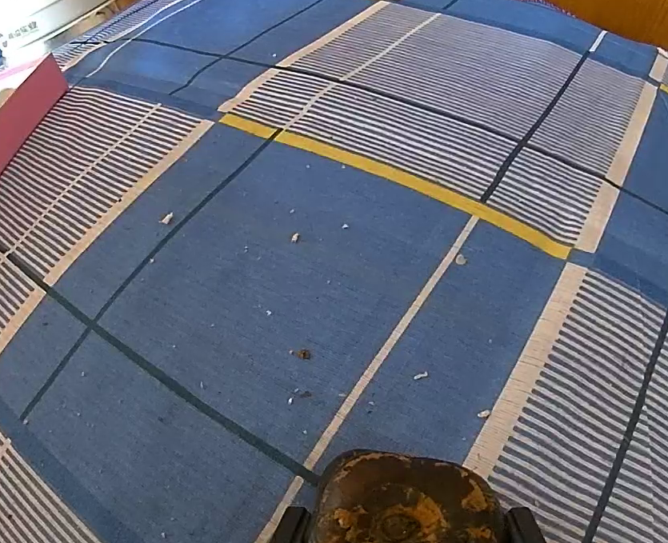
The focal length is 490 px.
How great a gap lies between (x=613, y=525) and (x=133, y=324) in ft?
0.545

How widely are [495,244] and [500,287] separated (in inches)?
0.73

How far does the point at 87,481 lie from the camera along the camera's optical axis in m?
0.130

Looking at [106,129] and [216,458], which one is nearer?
[216,458]

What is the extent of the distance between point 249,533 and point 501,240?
0.414 feet

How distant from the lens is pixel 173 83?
25.8cm

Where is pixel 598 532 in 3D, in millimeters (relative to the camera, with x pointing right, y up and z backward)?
(71, -68, -105)

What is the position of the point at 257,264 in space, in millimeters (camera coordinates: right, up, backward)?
(-27, 3, -172)

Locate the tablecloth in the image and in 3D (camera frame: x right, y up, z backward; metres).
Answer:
(498, 190), at (0.062, 0.033, -0.182)

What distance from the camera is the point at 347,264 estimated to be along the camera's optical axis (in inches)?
6.58

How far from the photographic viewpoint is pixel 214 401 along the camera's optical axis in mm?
142

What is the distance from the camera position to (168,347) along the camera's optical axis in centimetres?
15.5

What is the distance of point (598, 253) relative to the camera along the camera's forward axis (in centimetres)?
16.0

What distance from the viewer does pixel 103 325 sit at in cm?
16.4

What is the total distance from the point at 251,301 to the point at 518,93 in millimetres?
163

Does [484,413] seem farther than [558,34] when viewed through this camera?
No

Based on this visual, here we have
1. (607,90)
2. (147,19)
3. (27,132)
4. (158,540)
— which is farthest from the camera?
(147,19)

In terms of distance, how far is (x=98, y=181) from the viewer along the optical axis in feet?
0.707
